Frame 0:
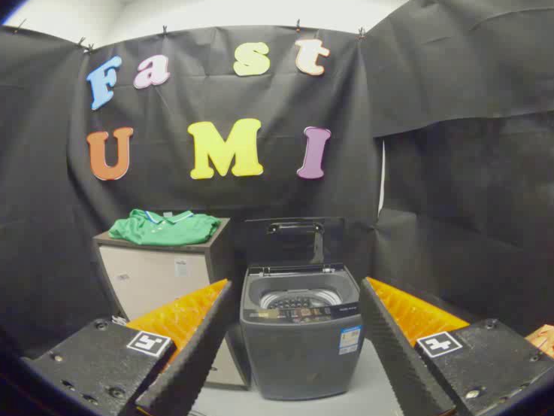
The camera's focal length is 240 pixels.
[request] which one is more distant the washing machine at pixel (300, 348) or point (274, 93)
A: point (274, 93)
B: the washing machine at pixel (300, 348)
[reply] A
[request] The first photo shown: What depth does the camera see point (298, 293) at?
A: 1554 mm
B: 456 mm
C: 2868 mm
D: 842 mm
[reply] D
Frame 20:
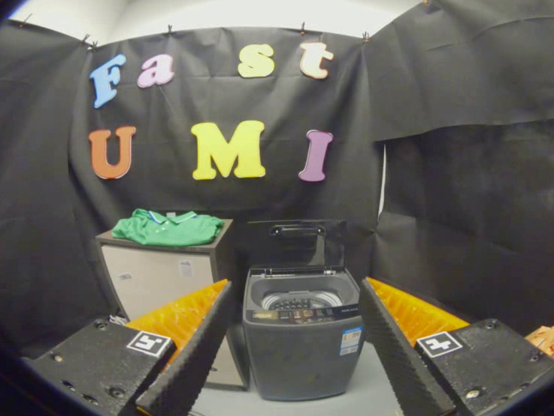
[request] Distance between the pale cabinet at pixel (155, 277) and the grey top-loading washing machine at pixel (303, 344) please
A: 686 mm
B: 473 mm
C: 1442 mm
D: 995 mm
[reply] B
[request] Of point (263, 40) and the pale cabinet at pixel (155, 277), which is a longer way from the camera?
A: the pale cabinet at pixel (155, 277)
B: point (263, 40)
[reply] B
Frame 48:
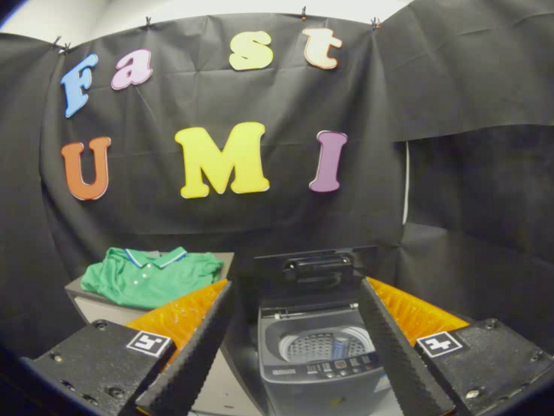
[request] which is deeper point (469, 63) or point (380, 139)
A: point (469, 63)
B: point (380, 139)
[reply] B
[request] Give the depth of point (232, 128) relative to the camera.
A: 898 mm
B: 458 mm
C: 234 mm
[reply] A
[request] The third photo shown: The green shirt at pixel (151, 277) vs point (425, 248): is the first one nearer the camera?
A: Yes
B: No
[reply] A
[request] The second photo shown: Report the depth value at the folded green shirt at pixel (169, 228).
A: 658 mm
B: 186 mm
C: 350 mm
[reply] A
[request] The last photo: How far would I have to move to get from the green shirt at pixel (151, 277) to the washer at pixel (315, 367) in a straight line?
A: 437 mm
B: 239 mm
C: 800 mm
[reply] A
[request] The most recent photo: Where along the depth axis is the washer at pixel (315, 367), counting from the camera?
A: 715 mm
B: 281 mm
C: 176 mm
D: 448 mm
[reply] D
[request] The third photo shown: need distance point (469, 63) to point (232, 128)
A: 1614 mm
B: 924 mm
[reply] B
